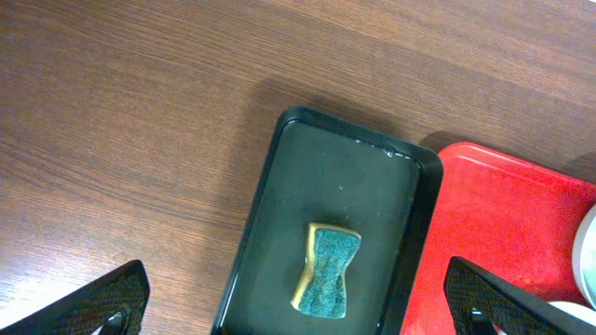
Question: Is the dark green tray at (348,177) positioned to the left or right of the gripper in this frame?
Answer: Right

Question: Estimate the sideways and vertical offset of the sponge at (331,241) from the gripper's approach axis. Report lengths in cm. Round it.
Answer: Right: 3 centimeters and down: 14 centimeters

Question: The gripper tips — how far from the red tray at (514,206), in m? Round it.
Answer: 0.39 meters

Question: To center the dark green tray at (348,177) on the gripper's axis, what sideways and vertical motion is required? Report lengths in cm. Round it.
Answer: Right: 6 centimeters and down: 9 centimeters

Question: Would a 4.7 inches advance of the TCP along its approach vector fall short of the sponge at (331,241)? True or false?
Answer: True

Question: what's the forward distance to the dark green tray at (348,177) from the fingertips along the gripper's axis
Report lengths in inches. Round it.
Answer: 9 inches

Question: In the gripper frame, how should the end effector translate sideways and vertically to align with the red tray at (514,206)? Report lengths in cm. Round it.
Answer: Right: 27 centimeters and down: 14 centimeters

